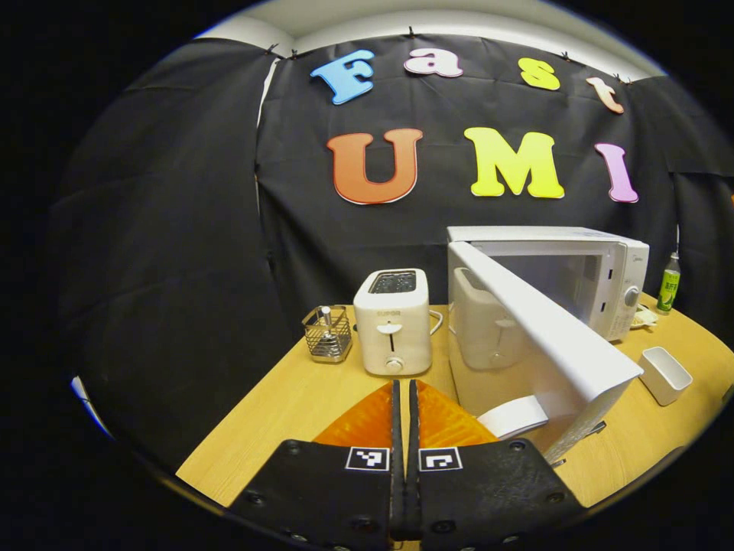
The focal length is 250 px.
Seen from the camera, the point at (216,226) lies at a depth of 599 mm.
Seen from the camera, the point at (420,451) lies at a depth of 64 mm.
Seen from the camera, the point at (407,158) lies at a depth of 663 mm.
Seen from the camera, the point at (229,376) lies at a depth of 619 mm.
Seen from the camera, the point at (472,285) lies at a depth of 213 mm.
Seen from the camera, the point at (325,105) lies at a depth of 658 mm.
